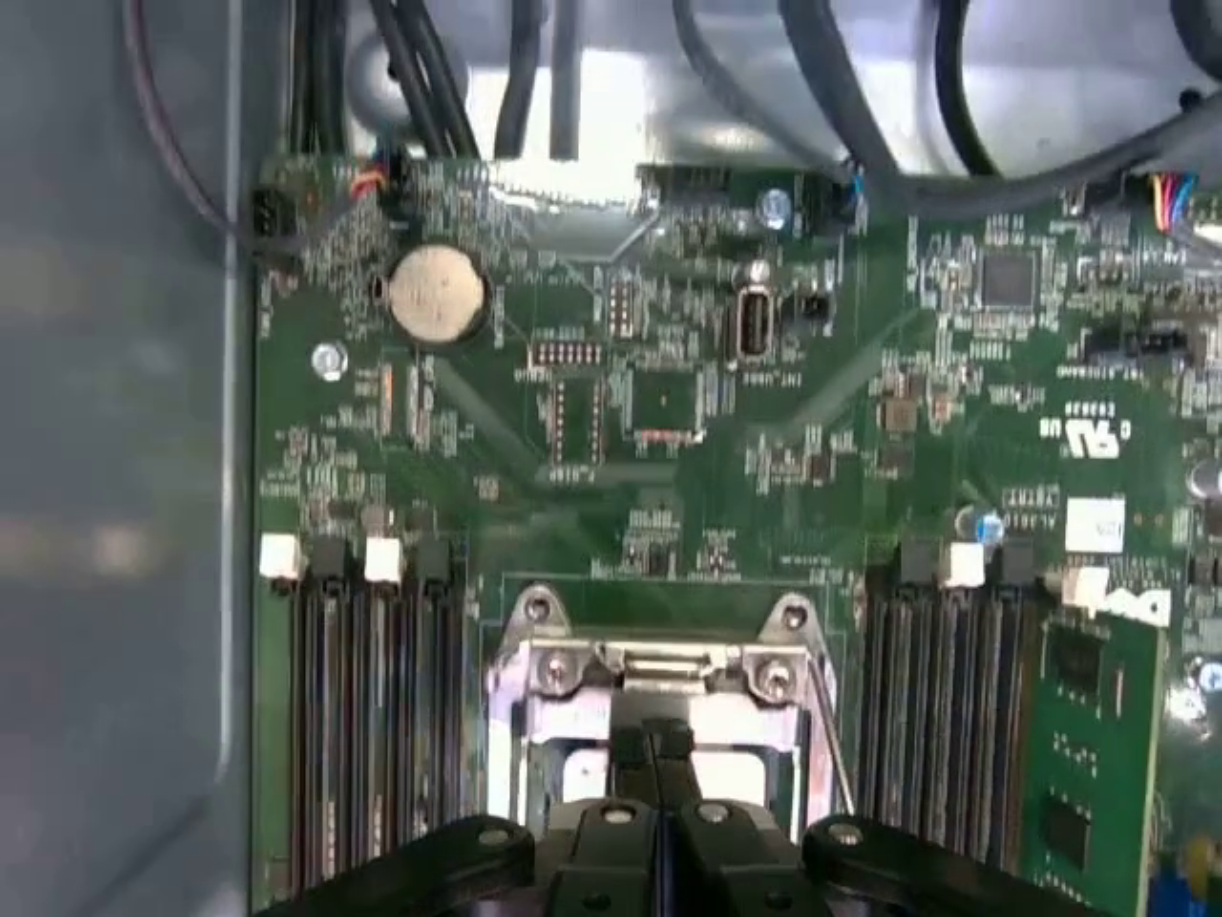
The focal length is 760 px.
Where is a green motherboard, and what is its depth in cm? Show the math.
Location: (673, 396)
Edges: (258, 532), (1209, 544)
Apparent span = sqrt((1209 - 258)^2 + (544 - 532)^2) = 951 px
Physical span: about 20.9 cm
Depth = focal length * physical span / apparent span = 760 * 20.9 / 951 = 16.7 cm
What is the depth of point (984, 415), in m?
0.165
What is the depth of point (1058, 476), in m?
0.165
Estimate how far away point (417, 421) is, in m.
0.164
